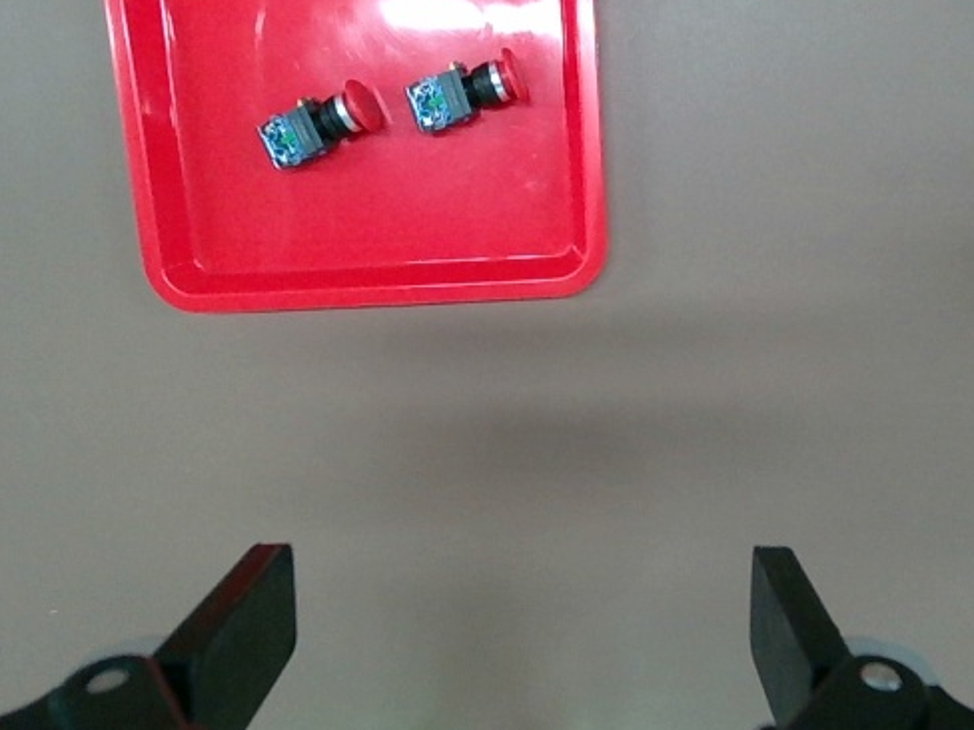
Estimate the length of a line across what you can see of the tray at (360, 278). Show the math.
Actual size ≈ 33.5 cm
Edge pixels: (122, 125), (600, 98)
Apparent size = sqrt((600 - 122)^2 + (125 - 98)^2) = 479 px
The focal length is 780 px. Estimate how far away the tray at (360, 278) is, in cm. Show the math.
Distance = focal length * actual size / apparent size = 780 * 33.5 / 479 = 54.6 cm
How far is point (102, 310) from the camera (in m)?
0.593
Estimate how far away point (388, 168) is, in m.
0.569
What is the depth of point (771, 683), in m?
0.134
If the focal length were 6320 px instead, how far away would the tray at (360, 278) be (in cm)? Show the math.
Distance = focal length * actual size / apparent size = 6320 * 33.5 / 479 = 442.0 cm
